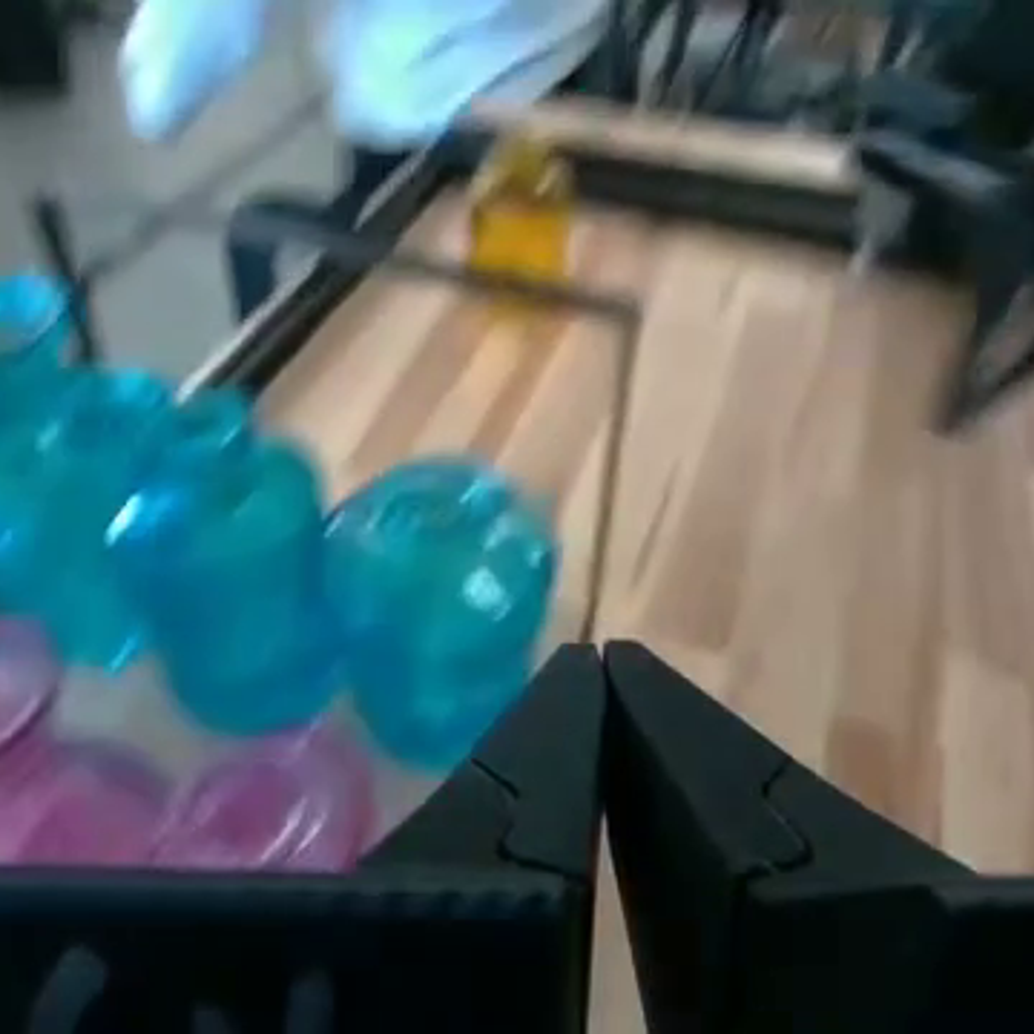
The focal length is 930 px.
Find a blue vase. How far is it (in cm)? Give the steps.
Location: (438, 535)
Endpoints: (337, 613), (544, 613)
Apparent size = 544 - 337 = 207 px
Physical size: about 5.8 cm
Distance = focal length * physical size / apparent size = 930 * 5.8 / 207 = 26.1 cm
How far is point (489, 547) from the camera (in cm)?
25.4
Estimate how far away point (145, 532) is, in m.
0.255
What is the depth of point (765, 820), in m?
0.065
